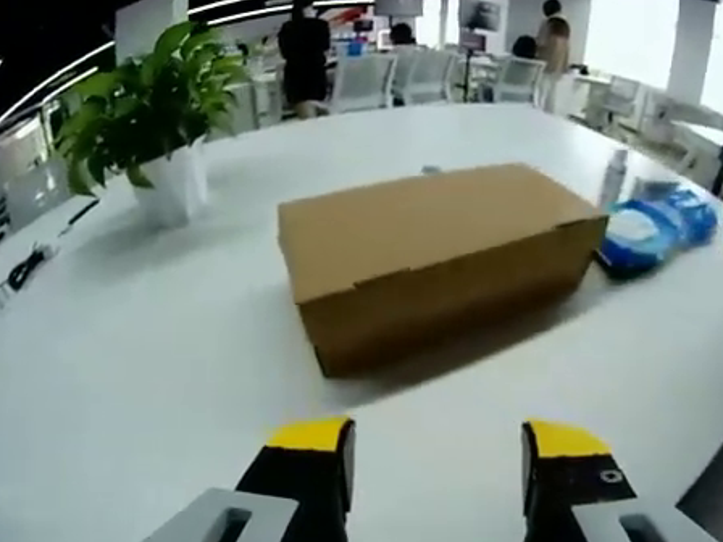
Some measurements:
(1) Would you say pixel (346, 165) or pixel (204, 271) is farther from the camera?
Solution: Pixel (346, 165)
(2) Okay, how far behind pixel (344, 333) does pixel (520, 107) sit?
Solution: 33.0 inches
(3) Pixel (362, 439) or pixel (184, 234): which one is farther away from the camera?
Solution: Pixel (184, 234)
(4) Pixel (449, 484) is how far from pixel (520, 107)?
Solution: 51.2 inches
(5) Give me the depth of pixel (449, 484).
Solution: 7.8 inches
